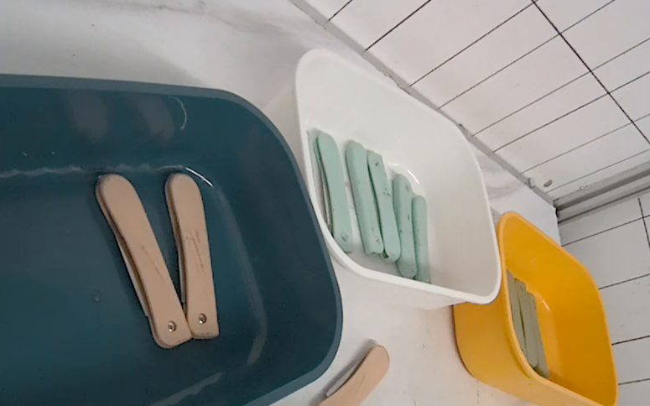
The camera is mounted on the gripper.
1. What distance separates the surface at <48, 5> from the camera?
34.6 centimetres.
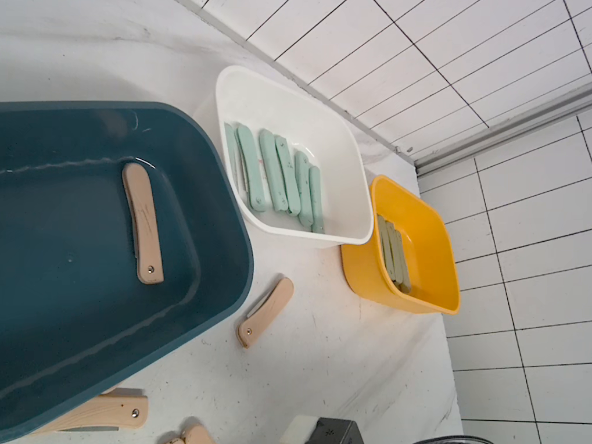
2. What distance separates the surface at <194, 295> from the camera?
33.1 centimetres.
